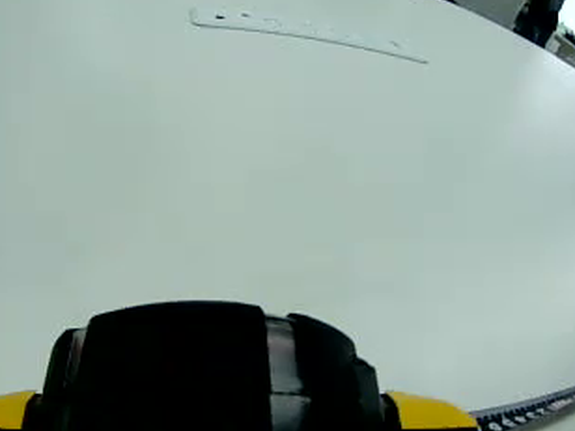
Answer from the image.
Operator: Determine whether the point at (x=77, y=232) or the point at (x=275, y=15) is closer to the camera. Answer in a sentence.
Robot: Of the point at (x=275, y=15) and the point at (x=77, y=232), the one nearer the lens is the point at (x=77, y=232).
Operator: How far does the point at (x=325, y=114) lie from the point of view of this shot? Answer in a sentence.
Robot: The distance from the camera to the point at (x=325, y=114) is 292 millimeters.
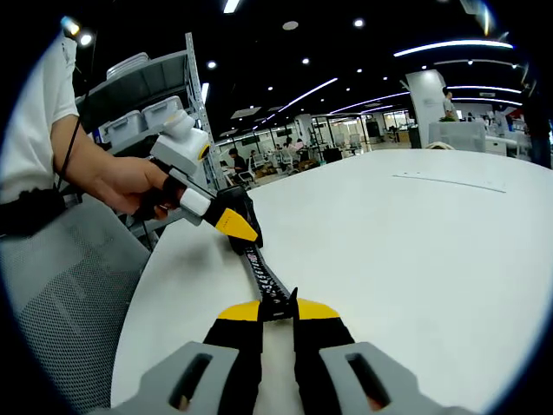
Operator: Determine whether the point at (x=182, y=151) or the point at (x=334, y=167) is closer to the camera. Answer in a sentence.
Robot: Of the point at (x=334, y=167) and the point at (x=182, y=151), the one nearer the lens is the point at (x=182, y=151).
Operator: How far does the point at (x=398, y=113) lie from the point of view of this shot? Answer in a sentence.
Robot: The distance from the camera to the point at (x=398, y=113) is 4393 millimeters.
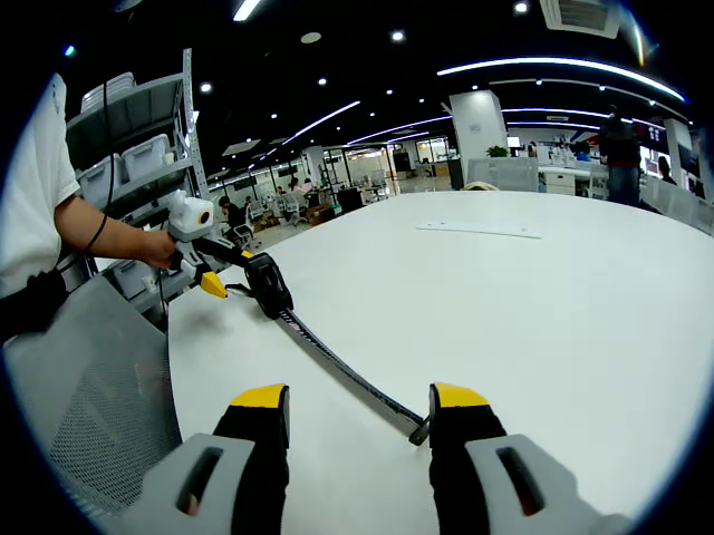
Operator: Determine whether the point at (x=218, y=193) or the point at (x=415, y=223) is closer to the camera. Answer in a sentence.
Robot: Of the point at (x=415, y=223) and the point at (x=218, y=193), the one nearer the lens is the point at (x=415, y=223).
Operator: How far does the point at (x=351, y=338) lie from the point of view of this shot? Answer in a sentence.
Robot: The distance from the camera to the point at (x=351, y=338) is 245 millimeters.
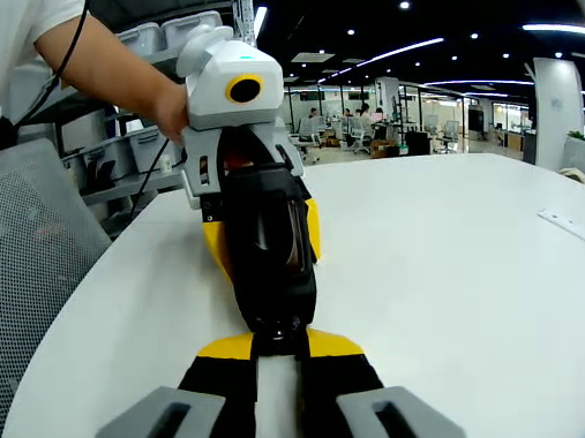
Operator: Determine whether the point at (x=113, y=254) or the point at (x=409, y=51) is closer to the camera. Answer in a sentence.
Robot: Of the point at (x=409, y=51) and the point at (x=113, y=254), the one nearer the lens is the point at (x=113, y=254).
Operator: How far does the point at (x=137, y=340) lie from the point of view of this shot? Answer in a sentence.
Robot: The distance from the camera to the point at (x=137, y=340) is 119 millimeters.
